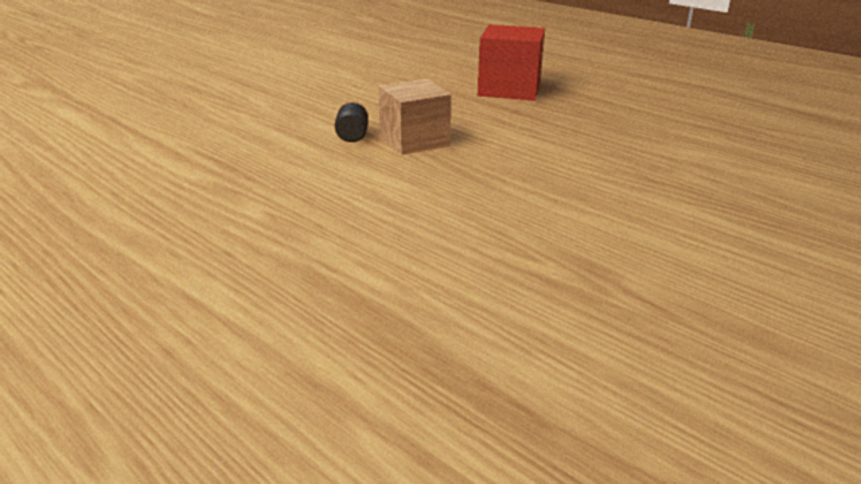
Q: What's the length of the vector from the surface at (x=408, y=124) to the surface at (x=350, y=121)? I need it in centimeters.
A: 4.8
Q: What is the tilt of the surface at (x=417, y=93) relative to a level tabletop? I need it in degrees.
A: 2
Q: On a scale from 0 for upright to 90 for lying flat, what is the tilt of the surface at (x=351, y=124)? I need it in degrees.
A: 0
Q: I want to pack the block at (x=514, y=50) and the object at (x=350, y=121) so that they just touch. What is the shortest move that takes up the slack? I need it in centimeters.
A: 12.2
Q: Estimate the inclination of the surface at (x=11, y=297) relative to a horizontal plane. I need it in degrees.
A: 0
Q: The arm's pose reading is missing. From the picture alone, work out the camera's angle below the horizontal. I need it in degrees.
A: 30
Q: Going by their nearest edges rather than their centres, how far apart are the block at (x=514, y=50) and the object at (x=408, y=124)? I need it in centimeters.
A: 9.3
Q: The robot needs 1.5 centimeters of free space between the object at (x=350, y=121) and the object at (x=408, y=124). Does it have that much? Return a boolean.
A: false
